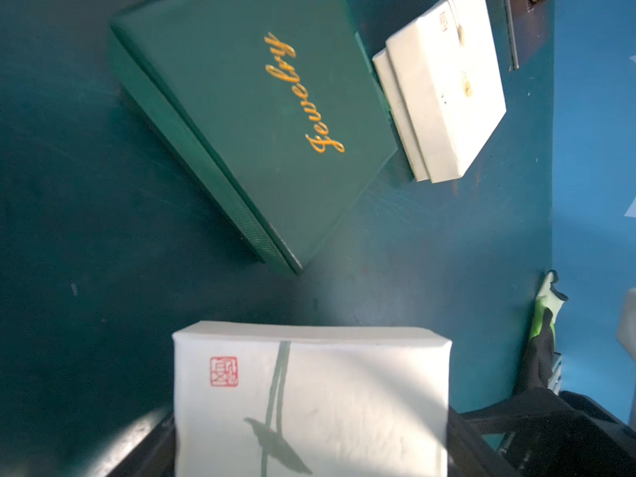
how far between the spot at x=328, y=205 and the spot at x=615, y=393
Measure in millimeters. Just the number. -> 663
I'm wondering how far the spot at x=189, y=431 is from the spot at x=406, y=170. Measure in millimeters. Just the number. -> 187
How far does the spot at x=389, y=220 sit from the spot at x=560, y=119? Measure in millimeters. Just the number. -> 428
depth from camera for the spot at x=189, y=431
Measure in millimeters. Just the number. -> 74
Tell me the distance between the camera and the spot at x=328, y=205. Measure in millimeters. Just the number. -> 108
